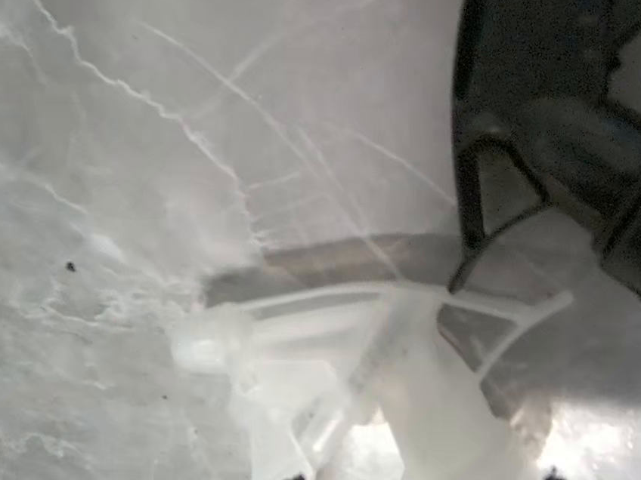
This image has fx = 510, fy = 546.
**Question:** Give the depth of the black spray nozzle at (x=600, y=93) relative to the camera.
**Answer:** 0.081 m.

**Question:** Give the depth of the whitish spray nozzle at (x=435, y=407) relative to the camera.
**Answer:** 0.111 m.

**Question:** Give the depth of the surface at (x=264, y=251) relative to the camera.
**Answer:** 0.133 m.

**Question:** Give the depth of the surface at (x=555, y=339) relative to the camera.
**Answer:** 0.110 m.

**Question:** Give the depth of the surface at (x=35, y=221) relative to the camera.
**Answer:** 0.158 m.

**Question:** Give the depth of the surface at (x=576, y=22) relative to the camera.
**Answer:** 0.080 m.

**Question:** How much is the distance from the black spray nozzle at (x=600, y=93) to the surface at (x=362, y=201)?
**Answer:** 0.056 m.

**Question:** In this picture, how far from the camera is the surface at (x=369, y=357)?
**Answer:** 0.120 m.

